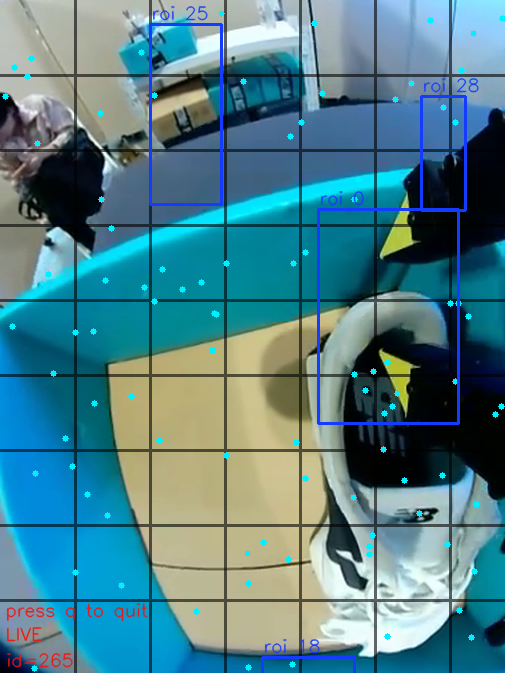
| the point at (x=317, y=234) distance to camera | 5.1 inches |
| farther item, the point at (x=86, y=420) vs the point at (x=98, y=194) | the point at (x=98, y=194) |
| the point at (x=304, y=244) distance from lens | 5.3 inches |
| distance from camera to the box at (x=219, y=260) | 5.3 inches |
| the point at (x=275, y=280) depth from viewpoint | 6.5 inches |
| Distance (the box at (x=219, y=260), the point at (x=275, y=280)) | 1.7 inches |
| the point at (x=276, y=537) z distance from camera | 7.4 inches |
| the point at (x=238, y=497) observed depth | 8.0 inches |
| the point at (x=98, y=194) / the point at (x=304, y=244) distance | 45.6 inches |
